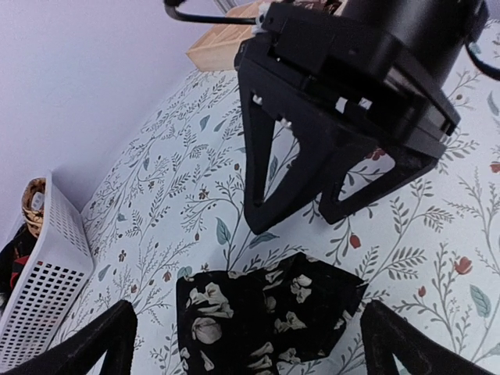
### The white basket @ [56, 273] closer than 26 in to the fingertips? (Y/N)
Y

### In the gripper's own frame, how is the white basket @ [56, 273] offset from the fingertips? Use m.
left by 0.249 m, then down by 0.134 m, then forward by 0.132 m

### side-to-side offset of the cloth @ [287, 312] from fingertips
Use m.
right by 0.026 m

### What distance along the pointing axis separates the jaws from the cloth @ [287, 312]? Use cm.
4.9 cm

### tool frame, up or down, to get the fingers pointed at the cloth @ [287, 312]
down

